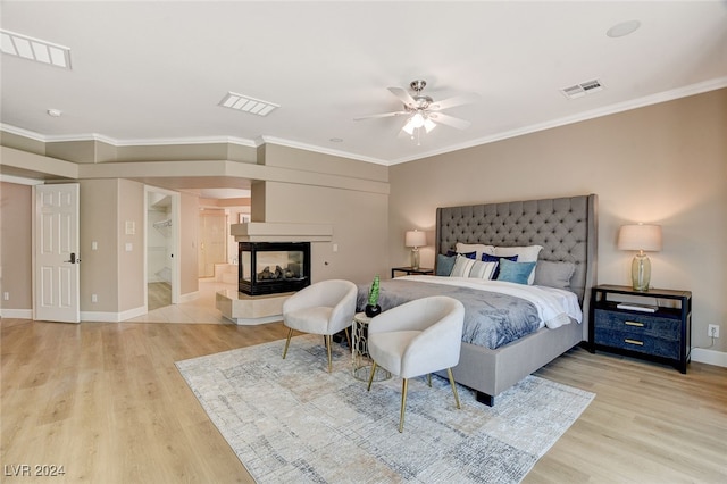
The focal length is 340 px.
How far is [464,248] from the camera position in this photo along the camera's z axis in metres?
5.02

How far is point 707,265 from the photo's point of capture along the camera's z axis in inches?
134

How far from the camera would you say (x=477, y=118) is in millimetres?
4344

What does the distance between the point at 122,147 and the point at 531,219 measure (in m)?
6.11

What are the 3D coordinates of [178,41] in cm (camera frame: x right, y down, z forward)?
(-141, -153, 263)

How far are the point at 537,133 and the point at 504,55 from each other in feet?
6.94

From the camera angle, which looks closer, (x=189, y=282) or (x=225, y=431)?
(x=225, y=431)

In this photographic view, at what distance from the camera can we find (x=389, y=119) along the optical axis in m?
4.39

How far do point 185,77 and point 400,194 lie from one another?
162 inches

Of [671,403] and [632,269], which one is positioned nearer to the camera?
[671,403]

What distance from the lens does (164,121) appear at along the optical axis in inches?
174

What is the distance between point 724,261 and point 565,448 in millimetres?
2746

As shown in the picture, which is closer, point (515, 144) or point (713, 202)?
point (713, 202)

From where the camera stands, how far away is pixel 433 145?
223 inches

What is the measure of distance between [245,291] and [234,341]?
1.15 m

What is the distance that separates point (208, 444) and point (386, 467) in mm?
1126

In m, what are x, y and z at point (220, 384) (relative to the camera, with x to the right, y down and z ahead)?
(-1.25, 1.25, 3.01)

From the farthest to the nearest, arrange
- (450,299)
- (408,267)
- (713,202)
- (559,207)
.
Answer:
1. (408,267)
2. (559,207)
3. (713,202)
4. (450,299)

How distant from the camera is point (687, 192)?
351cm

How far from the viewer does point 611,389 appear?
2924mm

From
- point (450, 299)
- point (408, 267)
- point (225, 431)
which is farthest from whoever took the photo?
point (408, 267)

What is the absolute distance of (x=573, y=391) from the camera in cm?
288

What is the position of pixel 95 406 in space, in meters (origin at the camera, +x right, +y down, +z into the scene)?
(-2.04, 1.25, 2.62)
